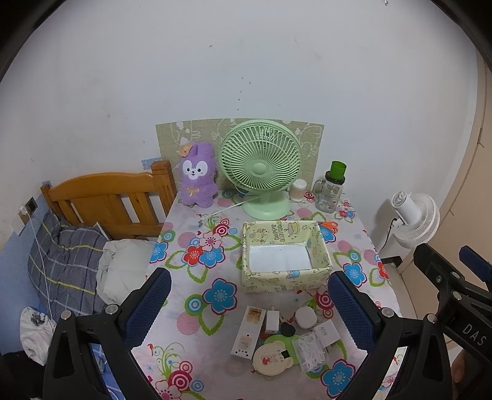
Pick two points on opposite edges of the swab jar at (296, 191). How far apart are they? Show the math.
Physical size ≈ 8.8 cm
Edges: (294, 201), (300, 178)
Size in the image = √((300 - 294)² + (201 - 178)²) = 24 px
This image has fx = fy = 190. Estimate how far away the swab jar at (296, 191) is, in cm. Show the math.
Depth = focal length · physical size / size in the image = 190 · 8.8 / 24 = 69.7 cm
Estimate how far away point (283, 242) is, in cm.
51.8
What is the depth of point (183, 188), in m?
0.632
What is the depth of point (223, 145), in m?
0.448
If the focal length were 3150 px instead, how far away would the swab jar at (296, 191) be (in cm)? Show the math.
Depth = focal length · physical size / size in the image = 3150 · 8.8 / 24 = 1155.0 cm
